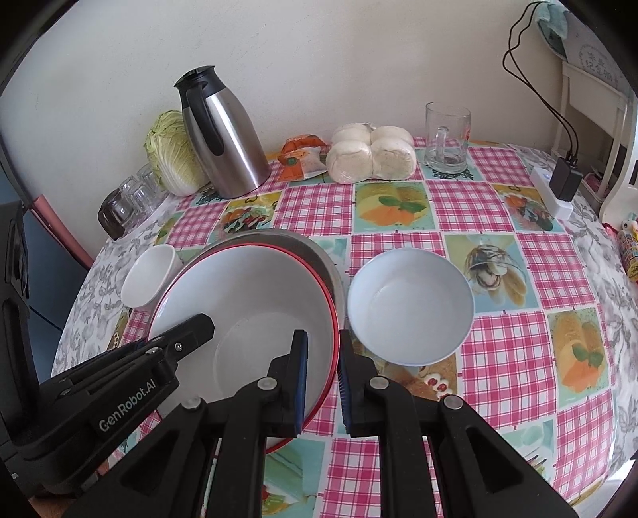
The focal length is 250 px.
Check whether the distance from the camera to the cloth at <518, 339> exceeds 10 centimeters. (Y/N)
Y
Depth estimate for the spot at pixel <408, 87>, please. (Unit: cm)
39.2 centimeters
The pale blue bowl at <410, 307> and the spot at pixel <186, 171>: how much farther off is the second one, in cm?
22.0 centimeters
